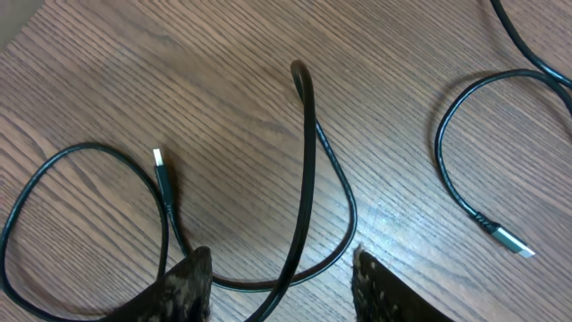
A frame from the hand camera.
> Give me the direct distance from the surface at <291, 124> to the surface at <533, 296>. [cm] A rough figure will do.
22 centimetres.
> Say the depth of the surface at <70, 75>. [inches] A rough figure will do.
9 inches.
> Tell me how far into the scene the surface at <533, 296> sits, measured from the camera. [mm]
216 millimetres.
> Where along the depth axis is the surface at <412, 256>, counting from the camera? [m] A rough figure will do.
0.22 metres.
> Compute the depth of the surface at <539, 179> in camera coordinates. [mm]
219 millimetres.
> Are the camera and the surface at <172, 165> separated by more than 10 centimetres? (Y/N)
Y.
